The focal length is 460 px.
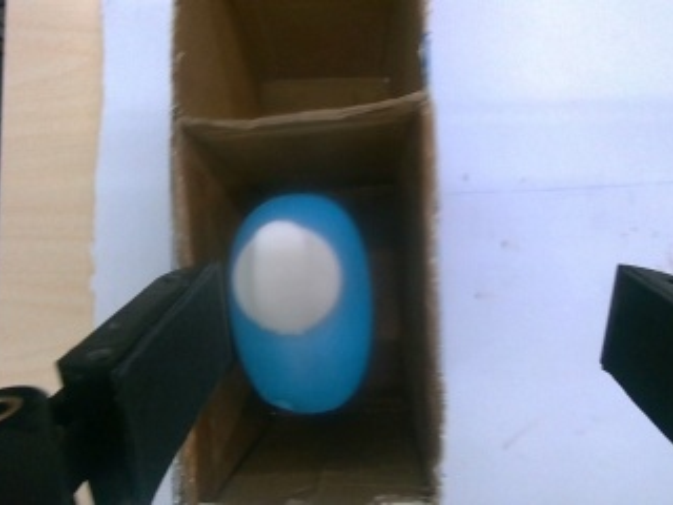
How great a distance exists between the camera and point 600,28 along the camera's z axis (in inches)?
14.14

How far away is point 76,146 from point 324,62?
0.217 metres

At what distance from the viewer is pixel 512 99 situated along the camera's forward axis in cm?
35.4

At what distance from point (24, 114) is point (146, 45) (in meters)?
0.114

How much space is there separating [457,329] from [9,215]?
36.3 centimetres

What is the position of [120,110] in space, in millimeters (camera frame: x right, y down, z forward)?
(-172, -114, 378)

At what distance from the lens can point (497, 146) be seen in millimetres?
351

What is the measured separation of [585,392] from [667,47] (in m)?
0.288

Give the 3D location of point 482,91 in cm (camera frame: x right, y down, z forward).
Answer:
(11.7, -12.9, 35.7)

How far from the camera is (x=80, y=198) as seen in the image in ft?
1.237

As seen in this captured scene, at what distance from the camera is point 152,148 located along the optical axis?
1.215ft

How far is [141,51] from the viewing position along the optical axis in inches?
14.95

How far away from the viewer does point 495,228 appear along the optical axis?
1.131 ft

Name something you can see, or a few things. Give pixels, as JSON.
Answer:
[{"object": "box", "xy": [196, 211]}]

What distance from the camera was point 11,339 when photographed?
1.214 ft
